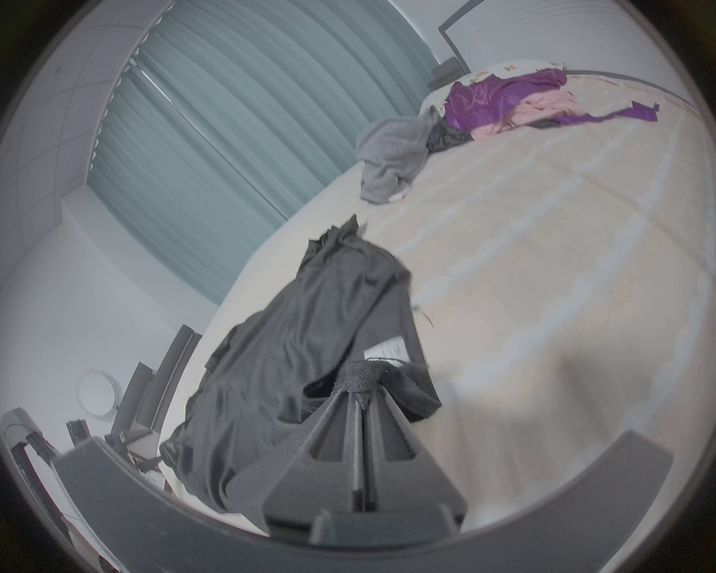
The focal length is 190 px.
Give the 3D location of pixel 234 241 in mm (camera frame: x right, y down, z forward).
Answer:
(-1190, -434, 1650)

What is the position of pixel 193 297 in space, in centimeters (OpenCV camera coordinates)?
(-204.1, 13.1, 196.2)

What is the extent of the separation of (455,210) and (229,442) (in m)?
0.397

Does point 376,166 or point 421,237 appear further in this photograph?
point 376,166

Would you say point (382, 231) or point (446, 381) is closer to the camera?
point (446, 381)

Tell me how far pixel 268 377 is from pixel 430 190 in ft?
1.122

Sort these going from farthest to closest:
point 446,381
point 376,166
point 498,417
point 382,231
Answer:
1. point 376,166
2. point 382,231
3. point 446,381
4. point 498,417

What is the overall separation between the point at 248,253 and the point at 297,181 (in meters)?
0.866

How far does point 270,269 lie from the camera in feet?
1.919

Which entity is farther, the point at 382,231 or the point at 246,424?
the point at 382,231

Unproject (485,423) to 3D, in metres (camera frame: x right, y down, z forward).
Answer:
(0.067, 0.072, 0.077)

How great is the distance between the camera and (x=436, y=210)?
0.219 meters

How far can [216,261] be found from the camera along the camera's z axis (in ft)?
5.831

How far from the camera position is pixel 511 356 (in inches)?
3.50

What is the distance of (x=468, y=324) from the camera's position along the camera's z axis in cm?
11.9

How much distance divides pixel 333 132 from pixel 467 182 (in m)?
1.375

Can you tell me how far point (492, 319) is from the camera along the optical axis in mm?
110

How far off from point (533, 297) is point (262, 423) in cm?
26.3

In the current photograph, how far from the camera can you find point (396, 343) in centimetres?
14.1

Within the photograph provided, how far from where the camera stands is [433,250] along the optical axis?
182mm

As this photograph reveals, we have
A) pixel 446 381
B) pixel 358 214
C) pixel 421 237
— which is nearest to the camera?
pixel 446 381

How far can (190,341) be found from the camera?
1.735 m

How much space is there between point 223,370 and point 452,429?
1.260ft
